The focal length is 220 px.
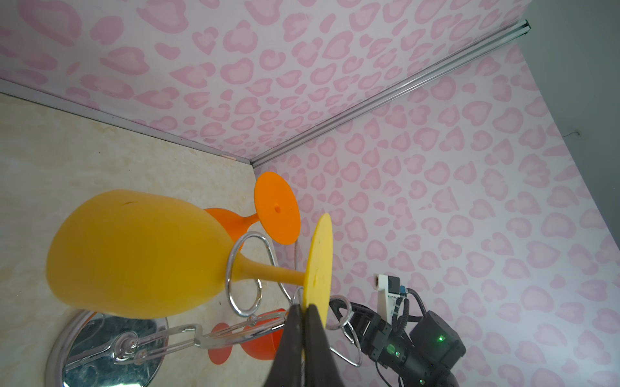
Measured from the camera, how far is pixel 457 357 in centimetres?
38.2

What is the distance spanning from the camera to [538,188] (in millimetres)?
619

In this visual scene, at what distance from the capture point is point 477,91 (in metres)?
0.671

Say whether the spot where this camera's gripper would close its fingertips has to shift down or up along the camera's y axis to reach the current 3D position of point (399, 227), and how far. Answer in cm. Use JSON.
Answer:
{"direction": "down", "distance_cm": 5.8}

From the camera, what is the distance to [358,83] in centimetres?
65.6

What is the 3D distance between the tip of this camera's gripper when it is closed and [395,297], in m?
0.425

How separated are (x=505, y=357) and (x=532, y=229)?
1.168ft

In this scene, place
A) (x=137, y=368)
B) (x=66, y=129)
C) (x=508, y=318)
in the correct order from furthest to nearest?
(x=508, y=318)
(x=66, y=129)
(x=137, y=368)

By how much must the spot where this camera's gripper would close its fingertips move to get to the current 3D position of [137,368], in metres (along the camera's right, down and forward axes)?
(-0.248, 0.197, 0.234)

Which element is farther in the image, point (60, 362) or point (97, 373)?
point (97, 373)

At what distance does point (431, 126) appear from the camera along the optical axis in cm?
71.5

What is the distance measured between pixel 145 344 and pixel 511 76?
1.071 meters

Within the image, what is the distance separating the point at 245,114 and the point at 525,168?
82.2 centimetres

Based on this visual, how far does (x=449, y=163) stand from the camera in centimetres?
69.6

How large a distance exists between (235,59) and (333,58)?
0.775 feet

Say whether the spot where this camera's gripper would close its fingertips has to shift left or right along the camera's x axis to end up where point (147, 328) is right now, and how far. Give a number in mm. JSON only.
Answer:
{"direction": "left", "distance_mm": 253}

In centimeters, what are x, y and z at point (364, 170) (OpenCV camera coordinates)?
(22.8, -8.0, 79.0)

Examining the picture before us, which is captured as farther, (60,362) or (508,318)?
(508,318)

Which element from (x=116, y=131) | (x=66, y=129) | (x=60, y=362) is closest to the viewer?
(x=60, y=362)

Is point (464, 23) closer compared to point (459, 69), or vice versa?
point (464, 23)

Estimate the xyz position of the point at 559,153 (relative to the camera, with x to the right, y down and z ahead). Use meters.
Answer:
(0.720, -0.106, 0.605)

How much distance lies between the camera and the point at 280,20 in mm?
397

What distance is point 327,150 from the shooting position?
839mm

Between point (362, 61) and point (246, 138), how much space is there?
41.8 centimetres

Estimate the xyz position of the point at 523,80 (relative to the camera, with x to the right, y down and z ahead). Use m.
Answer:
(0.648, -0.310, 0.632)

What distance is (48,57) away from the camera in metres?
0.322

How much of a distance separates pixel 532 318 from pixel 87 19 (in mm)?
1140
